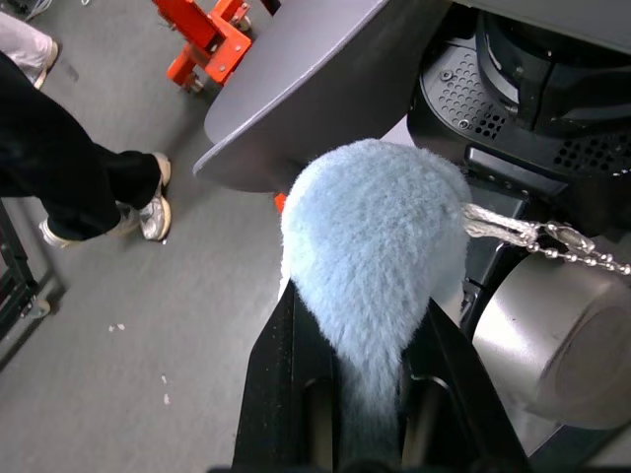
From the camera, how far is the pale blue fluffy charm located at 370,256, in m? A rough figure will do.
0.07 meters.
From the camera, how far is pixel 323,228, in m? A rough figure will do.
0.07 meters.
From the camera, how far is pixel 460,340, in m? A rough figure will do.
0.07 meters.
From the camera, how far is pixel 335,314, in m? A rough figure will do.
0.07 meters.
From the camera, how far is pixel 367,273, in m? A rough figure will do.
0.07 meters.
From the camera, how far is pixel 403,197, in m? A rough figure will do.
0.07 meters.
